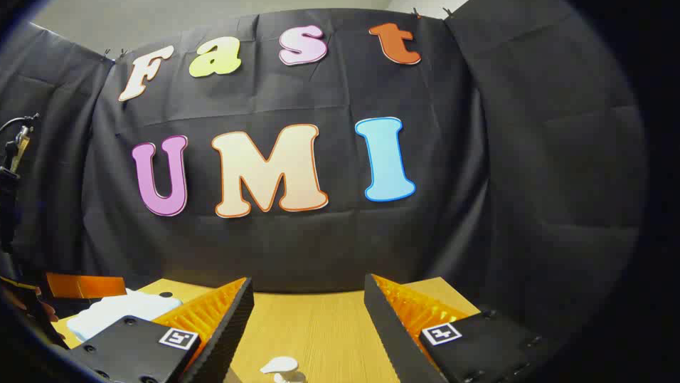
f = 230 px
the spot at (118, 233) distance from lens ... 59.2cm
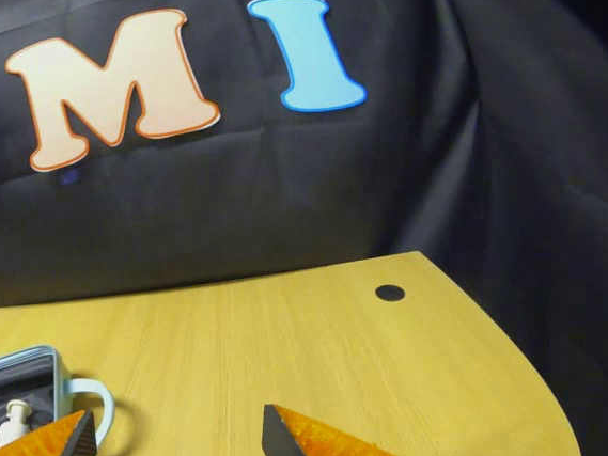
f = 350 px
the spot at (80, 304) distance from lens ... 61.3cm
